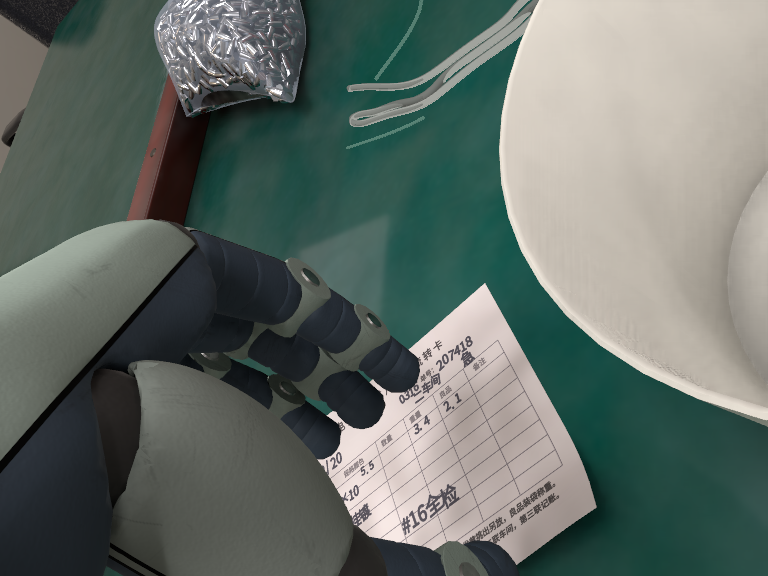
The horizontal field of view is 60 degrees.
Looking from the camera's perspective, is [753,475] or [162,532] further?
[753,475]

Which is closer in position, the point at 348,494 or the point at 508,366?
the point at 508,366

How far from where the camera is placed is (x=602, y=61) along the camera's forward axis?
0.141m

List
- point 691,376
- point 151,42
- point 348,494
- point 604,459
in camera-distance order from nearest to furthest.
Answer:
point 691,376, point 604,459, point 348,494, point 151,42

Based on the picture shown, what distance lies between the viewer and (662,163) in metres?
0.157

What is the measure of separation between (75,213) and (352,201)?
417 mm

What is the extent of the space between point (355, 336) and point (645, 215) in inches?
2.84

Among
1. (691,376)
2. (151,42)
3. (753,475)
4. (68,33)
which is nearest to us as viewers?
(691,376)

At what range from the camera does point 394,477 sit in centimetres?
23.3

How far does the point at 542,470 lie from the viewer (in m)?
0.194

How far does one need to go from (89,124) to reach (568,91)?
0.686m

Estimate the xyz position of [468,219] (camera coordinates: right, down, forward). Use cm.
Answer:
(3.2, -2.6, 25.4)

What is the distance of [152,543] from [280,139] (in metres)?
0.334

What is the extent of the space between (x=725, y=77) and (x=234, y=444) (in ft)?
0.468

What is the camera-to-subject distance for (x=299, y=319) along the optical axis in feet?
0.496

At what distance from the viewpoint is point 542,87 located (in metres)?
0.132

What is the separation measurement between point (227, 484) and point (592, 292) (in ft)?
0.229

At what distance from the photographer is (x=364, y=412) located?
0.169m

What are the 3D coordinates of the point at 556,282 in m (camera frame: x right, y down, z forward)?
(0.027, -0.001, 0.106)

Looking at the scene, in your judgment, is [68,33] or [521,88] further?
[68,33]

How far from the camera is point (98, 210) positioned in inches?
22.87

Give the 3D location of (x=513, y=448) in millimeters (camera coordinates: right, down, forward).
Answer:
(39, 49, 204)

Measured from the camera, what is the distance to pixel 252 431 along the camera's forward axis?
0.082 m
